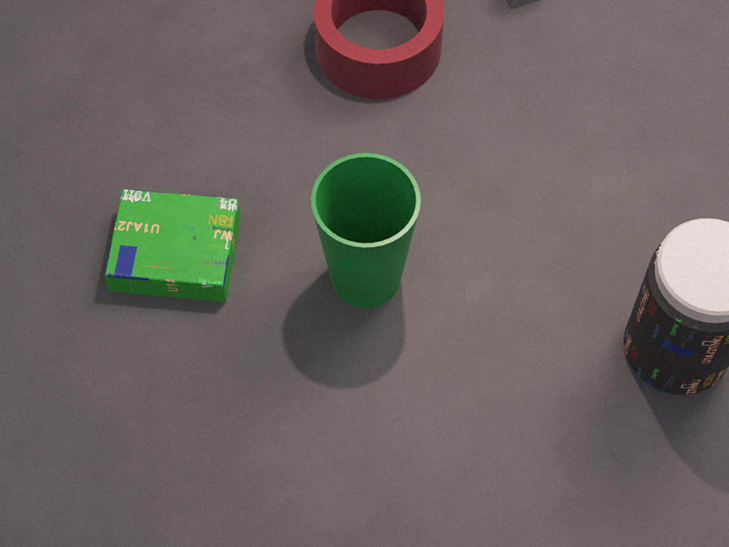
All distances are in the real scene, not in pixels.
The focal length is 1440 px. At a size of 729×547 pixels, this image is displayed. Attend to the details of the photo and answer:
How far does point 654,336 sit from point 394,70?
0.992 ft

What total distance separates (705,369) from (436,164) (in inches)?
10.60

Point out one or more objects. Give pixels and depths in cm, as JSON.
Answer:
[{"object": "cup", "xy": [366, 216], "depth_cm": 105.2}]

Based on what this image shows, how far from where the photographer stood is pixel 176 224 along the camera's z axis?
1.068 meters

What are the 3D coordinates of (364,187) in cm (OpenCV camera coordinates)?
(0.0, -6.1, 102.3)

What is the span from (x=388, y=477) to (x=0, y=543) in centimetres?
26.9

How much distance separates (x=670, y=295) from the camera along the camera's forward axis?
929 mm

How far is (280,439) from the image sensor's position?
101.8 centimetres

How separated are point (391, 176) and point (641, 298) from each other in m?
0.191

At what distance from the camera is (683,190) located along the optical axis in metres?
1.113

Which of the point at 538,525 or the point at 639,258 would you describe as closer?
the point at 538,525

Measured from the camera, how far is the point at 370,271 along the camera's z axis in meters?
1.000

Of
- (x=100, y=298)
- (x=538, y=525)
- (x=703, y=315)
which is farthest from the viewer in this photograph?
(x=100, y=298)

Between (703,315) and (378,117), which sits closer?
(703,315)

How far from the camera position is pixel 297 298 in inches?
42.12

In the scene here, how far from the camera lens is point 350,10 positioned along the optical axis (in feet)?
3.881

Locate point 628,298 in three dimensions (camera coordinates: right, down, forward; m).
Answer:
(0.196, 0.019, 1.069)

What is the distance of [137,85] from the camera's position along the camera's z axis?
3.805 feet
